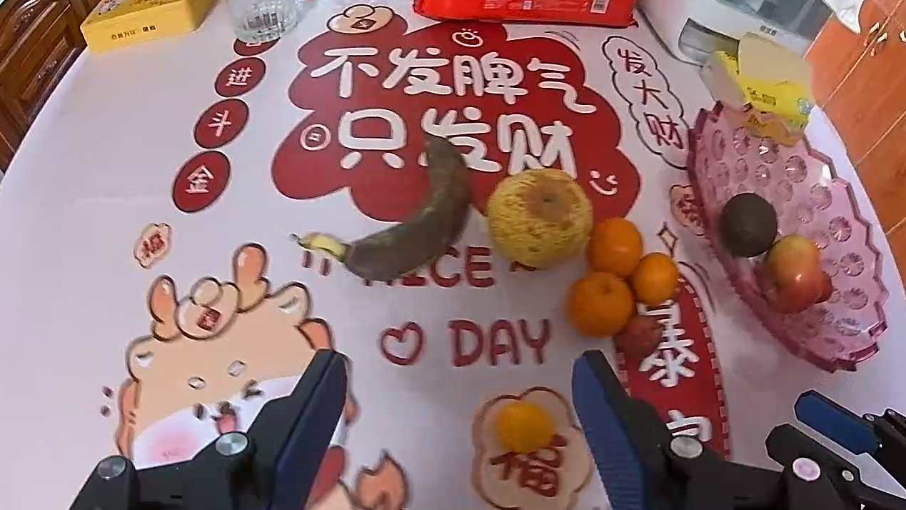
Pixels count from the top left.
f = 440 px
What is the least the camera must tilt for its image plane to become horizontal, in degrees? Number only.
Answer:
29
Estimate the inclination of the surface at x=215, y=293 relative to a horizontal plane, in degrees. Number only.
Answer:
0
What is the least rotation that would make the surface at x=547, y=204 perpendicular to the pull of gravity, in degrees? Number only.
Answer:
11
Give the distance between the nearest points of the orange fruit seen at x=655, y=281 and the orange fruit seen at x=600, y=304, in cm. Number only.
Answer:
1.5
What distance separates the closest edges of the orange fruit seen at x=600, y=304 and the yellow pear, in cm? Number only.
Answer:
1.6
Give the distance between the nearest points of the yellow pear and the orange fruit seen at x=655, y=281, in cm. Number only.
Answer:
4.9
